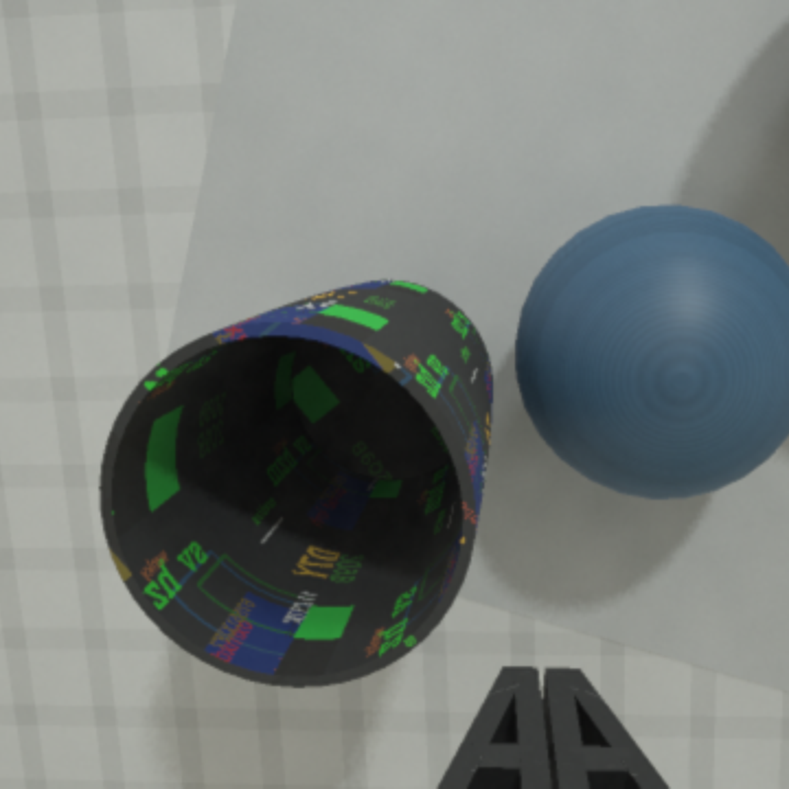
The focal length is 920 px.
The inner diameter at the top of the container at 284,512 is 0.06 m.
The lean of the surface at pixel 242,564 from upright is 1°.
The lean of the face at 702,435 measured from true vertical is 67°.
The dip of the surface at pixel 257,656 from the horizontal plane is 90°.
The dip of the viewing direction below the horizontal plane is 75°.
